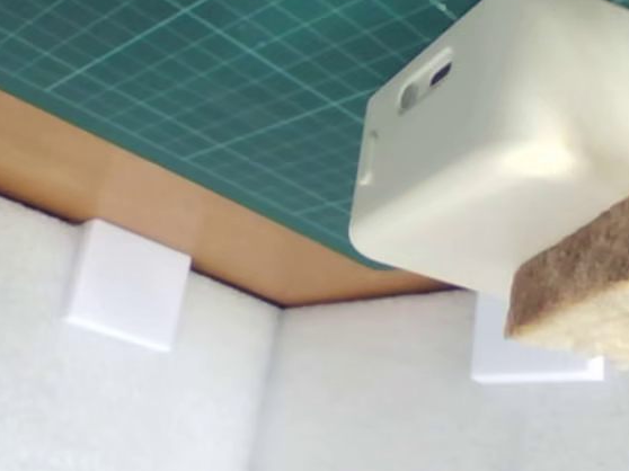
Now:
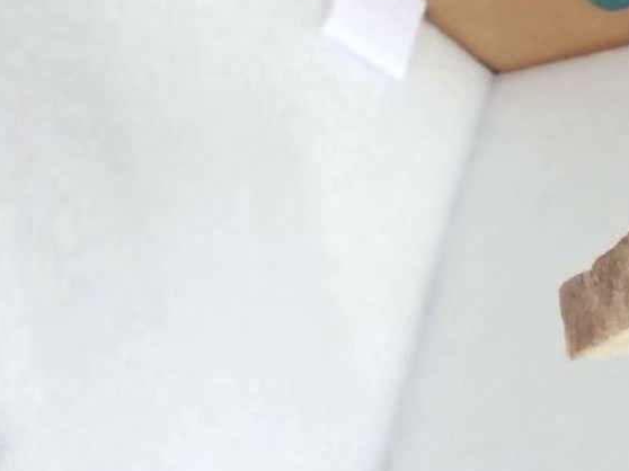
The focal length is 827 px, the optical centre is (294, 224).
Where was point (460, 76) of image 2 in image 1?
[241, 318]
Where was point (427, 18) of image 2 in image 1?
[195, 270]
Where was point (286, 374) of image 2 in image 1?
out of view
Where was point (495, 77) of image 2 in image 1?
[282, 312]
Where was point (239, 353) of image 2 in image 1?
out of view
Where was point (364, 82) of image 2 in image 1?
[128, 362]
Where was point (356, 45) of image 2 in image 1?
[112, 326]
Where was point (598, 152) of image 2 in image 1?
[390, 424]
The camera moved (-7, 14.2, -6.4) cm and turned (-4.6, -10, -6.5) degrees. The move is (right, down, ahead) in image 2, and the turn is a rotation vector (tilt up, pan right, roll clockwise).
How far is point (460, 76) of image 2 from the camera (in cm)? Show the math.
Match in image 1: (241, 318)
Lens distortion: small
Without the rotation = (241, 318) rotated by (4.6, 10, 6.5) degrees = (379, 253)
Disparity in y = 253 - 76 = 177 px
Pixels from centre = 253 - 224 = 29 px
Depth = (focal length · move down - pixels from centre · move ahead) / disparity = (827 · 14.2 - 29 · (-6.4)) / 177 = (11743.4 - (-185.6)) / 177 = 11929 / 177 = 67.4 cm
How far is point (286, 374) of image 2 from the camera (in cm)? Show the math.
Match in image 1: out of view, so can't triangulate
Estimated depth ≈ 56.0 cm
